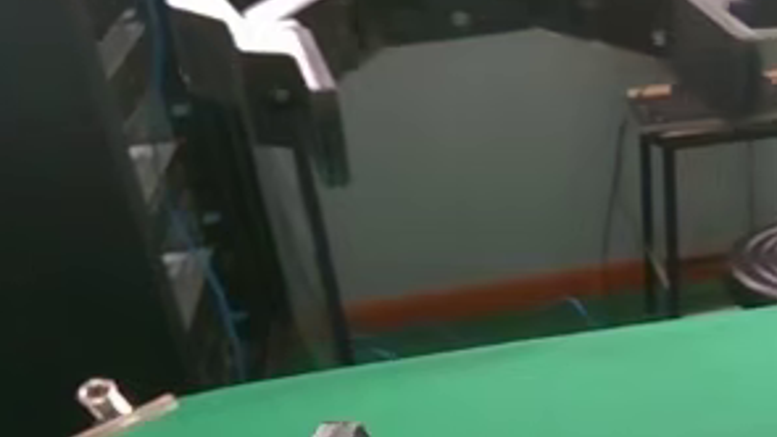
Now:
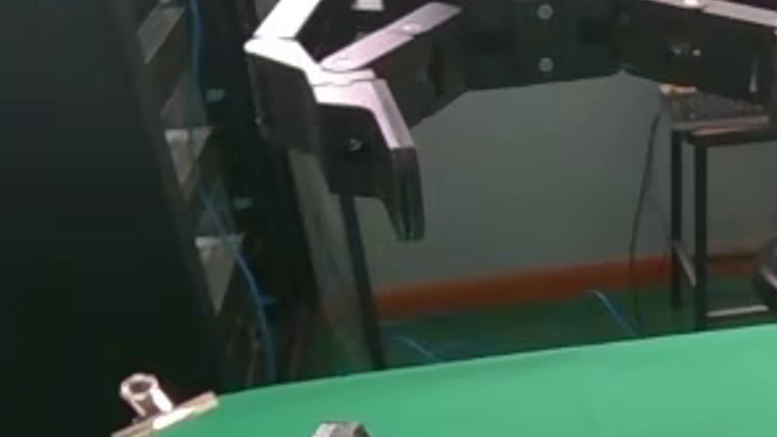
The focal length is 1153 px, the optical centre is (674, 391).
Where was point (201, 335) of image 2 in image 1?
[170, 348]
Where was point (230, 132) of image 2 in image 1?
[195, 146]
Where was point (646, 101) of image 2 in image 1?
[614, 105]
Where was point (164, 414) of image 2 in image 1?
[123, 417]
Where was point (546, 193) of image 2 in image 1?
[517, 200]
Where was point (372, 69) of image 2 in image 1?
[295, 19]
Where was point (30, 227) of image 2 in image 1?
out of view
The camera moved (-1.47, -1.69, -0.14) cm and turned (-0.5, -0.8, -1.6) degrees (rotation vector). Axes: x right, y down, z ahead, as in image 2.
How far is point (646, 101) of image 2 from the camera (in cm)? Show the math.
Match in image 1: (614, 105)
Lens distortion: small
Without the rotation = (614, 105) rotated by (0.5, 0.8, 1.6) degrees = (638, 93)
Disparity in x = 638 - 646 = -8 px, too small to triangulate
Depth ≈ 242.3 cm
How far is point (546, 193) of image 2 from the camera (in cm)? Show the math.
Match in image 1: (517, 200)
Lens distortion: small
Without the rotation = (517, 200) rotated by (0.5, 0.8, 1.6) degrees = (539, 186)
Disparity in x = 539 - 546 = -7 px, too small to triangulate
Depth ≈ 249.8 cm
